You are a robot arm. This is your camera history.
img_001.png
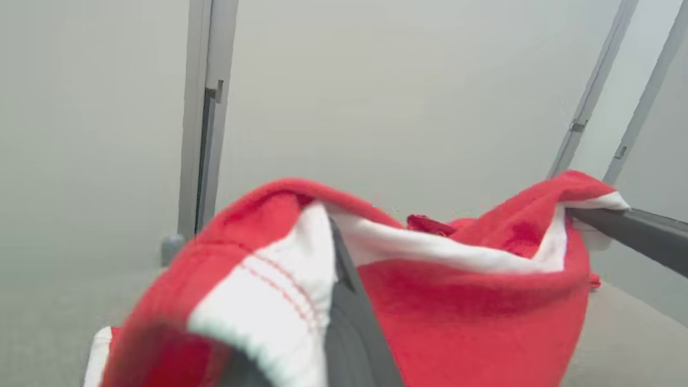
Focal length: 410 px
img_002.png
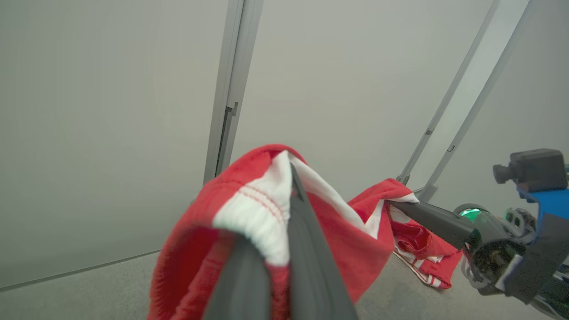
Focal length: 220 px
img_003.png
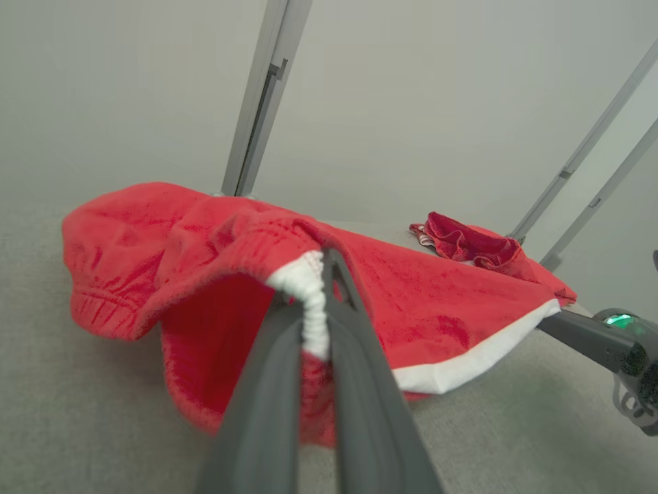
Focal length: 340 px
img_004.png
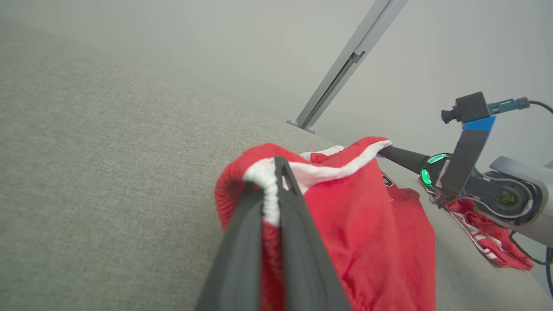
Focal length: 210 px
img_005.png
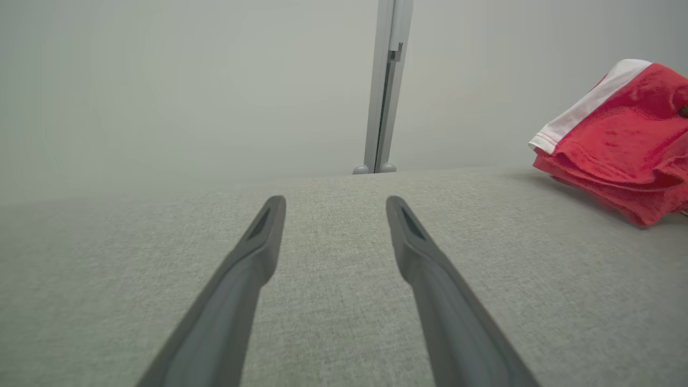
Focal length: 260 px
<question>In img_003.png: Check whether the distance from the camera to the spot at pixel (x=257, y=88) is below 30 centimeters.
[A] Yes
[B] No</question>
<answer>[B] No</answer>
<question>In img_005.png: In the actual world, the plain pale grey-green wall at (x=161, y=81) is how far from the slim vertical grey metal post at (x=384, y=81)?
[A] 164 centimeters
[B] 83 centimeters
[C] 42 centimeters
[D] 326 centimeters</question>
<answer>[C] 42 centimeters</answer>
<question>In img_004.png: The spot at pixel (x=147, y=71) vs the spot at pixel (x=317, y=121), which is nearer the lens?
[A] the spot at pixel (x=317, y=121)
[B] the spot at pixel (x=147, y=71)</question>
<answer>[B] the spot at pixel (x=147, y=71)</answer>
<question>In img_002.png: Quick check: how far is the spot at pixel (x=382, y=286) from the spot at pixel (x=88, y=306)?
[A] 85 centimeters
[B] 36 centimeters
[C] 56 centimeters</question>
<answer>[B] 36 centimeters</answer>
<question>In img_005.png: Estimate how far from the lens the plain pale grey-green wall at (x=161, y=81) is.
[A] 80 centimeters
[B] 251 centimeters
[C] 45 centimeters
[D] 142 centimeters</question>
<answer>[C] 45 centimeters</answer>
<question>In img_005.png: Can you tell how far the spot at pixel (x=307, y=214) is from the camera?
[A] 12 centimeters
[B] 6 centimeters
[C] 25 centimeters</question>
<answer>[C] 25 centimeters</answer>
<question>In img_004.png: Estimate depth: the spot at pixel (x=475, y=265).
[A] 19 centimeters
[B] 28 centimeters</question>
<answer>[B] 28 centimeters</answer>
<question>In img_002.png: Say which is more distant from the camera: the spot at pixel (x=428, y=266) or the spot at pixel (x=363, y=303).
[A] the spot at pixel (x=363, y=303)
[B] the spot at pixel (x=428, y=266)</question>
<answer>[B] the spot at pixel (x=428, y=266)</answer>
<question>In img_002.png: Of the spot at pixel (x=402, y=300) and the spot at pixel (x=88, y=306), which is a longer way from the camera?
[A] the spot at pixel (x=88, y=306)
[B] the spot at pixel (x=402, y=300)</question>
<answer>[B] the spot at pixel (x=402, y=300)</answer>
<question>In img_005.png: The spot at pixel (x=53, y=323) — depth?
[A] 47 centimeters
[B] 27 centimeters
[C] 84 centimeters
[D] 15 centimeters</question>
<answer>[D] 15 centimeters</answer>
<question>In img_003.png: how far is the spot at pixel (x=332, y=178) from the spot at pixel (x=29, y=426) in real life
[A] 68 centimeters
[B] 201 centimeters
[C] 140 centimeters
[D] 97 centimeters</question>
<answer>[A] 68 centimeters</answer>
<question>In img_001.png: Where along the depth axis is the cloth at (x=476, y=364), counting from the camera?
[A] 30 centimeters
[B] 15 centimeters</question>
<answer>[B] 15 centimeters</answer>
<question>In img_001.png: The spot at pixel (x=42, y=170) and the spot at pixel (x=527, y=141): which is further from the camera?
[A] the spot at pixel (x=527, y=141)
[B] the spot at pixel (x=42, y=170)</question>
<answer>[A] the spot at pixel (x=527, y=141)</answer>
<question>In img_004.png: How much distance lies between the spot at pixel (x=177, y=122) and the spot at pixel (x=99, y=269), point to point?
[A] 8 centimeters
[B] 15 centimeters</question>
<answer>[B] 15 centimeters</answer>
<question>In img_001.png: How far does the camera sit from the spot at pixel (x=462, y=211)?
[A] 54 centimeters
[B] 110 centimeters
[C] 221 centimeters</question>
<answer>[B] 110 centimeters</answer>
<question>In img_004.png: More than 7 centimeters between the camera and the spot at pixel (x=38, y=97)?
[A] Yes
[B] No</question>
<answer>[A] Yes</answer>
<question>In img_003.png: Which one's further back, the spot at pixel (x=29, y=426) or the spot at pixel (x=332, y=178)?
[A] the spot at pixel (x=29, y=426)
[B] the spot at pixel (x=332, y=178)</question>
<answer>[B] the spot at pixel (x=332, y=178)</answer>
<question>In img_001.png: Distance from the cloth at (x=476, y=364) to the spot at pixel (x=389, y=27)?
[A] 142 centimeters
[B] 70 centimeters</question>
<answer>[B] 70 centimeters</answer>
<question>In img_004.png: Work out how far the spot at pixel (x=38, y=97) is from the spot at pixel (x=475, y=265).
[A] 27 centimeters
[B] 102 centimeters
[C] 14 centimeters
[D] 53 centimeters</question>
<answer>[D] 53 centimeters</answer>
